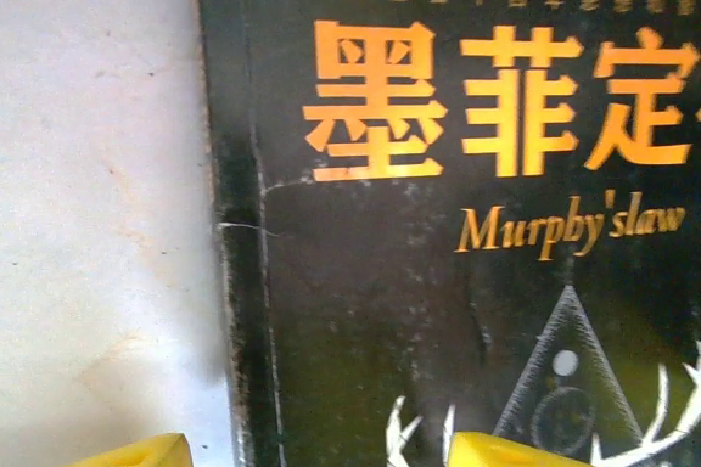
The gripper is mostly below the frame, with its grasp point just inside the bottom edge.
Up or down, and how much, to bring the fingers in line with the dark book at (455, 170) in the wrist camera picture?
Up by 5.1 centimeters.
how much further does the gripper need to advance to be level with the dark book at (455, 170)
~2.2 centimeters.
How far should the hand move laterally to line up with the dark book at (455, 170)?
Right by 2.6 centimeters.
